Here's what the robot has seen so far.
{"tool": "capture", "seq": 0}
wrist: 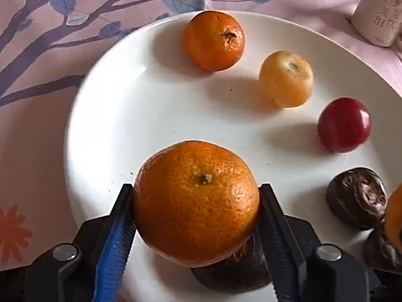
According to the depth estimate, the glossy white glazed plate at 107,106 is 183 mm from the camera.
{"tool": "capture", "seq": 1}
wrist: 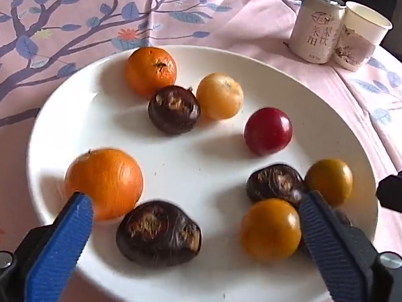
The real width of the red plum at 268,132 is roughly 40 mm.
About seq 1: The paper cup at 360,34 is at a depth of 378 mm.
